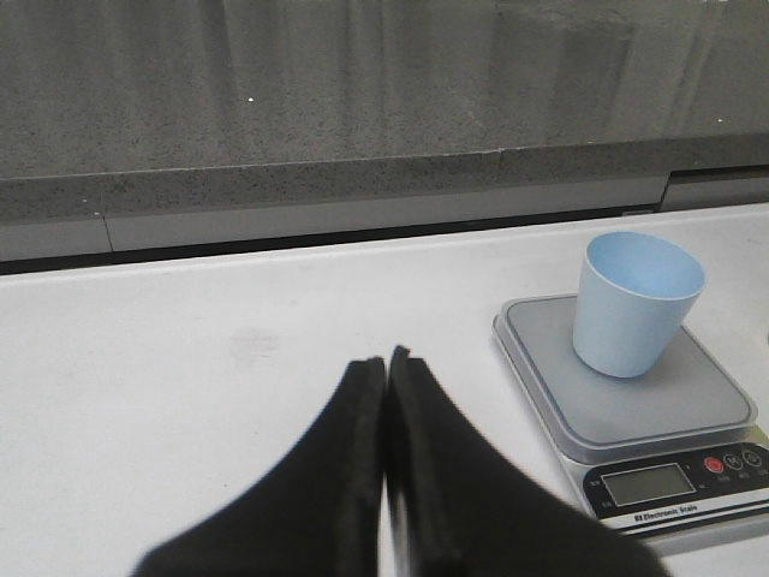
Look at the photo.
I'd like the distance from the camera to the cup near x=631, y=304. around 0.370 m
